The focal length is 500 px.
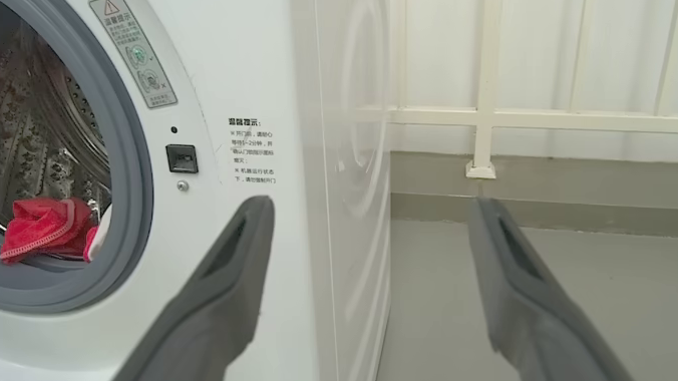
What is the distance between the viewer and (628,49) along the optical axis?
1.227 meters

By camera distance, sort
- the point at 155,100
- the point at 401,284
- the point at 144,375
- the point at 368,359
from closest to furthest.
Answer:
the point at 144,375 → the point at 155,100 → the point at 368,359 → the point at 401,284

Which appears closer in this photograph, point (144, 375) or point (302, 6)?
point (144, 375)

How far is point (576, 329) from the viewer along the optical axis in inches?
2.91

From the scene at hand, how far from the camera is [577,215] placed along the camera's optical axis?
117.1 cm

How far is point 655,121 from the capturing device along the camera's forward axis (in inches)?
46.12

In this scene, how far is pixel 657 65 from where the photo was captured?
122.3 centimetres

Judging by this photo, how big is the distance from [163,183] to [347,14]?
0.207 metres

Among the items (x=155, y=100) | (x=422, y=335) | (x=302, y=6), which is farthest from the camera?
(x=422, y=335)

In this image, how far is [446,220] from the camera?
4.121 feet

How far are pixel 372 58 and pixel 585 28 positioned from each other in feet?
2.738

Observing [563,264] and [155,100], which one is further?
[563,264]

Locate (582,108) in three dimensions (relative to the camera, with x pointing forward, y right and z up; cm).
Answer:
(131.2, 66.1, 22.3)

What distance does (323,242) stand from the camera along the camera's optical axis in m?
0.397

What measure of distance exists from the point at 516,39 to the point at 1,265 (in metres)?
1.224

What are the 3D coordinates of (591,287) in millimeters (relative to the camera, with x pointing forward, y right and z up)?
(983, 508, -197)

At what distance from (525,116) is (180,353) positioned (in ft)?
4.270

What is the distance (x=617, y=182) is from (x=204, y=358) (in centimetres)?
138.9

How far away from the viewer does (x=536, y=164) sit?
4.507 feet

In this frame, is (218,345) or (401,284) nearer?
(218,345)

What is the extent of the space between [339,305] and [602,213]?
93.3 cm

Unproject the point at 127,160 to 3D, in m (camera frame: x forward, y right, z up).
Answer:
(0.384, -0.163, 0.023)

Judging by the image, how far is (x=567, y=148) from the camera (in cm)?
139.1
